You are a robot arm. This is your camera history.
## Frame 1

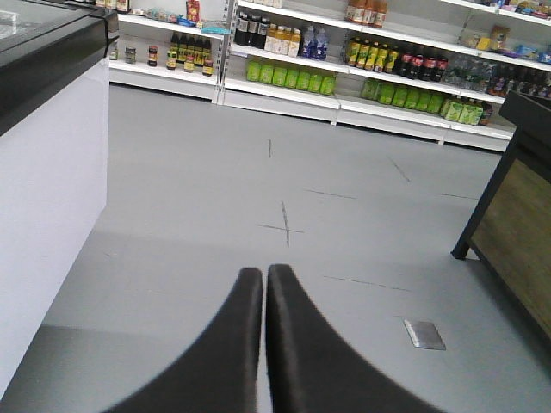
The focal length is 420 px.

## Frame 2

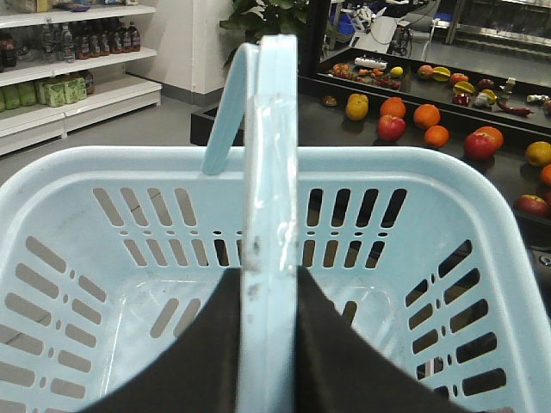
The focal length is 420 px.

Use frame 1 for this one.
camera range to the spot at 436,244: 2.0 metres
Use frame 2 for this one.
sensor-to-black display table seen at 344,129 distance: 1.6 metres
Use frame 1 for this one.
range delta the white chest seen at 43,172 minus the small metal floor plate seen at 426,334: -0.8 metres
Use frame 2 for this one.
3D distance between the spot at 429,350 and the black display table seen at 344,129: 1.3 metres
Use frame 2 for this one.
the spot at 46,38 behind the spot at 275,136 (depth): 2.5 metres
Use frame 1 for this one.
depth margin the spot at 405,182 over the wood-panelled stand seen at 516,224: 1.0 metres
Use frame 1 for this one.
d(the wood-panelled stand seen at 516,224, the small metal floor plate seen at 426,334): 0.6 metres
